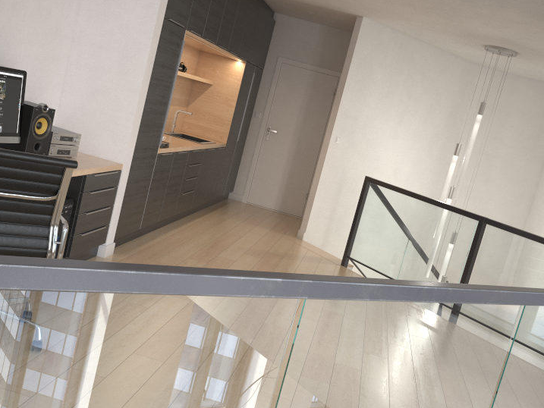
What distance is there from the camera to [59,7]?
4866 millimetres

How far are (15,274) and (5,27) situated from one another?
3.52 m

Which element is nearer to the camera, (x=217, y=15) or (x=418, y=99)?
(x=217, y=15)

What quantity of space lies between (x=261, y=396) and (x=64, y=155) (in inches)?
139

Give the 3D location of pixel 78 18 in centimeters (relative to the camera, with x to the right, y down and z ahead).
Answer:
(-145, -139, 515)

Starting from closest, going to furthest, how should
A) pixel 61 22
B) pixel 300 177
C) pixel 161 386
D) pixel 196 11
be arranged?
pixel 161 386 < pixel 61 22 < pixel 196 11 < pixel 300 177

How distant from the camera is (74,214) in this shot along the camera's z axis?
4647 millimetres

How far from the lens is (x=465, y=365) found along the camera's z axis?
7.16ft

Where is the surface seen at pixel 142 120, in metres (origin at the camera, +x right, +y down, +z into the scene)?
(-1.01, -0.66, 5.35)

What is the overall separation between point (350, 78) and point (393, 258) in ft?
7.67

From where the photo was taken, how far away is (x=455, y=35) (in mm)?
7240

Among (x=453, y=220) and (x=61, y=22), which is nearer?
(x=61, y=22)

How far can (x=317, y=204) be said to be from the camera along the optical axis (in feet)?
26.5

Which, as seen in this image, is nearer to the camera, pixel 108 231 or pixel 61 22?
pixel 61 22

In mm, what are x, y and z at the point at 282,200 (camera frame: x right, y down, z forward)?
(155, -49, 9702)

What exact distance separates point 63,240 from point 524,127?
24.0 feet

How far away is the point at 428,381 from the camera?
2.09 m

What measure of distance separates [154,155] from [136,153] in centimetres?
44

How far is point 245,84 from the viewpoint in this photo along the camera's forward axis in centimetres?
864

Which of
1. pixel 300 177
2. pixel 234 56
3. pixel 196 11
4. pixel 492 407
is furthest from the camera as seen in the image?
pixel 300 177

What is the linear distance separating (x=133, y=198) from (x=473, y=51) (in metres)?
4.61

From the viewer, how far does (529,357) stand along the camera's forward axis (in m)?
2.41

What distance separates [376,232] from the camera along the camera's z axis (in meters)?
6.91
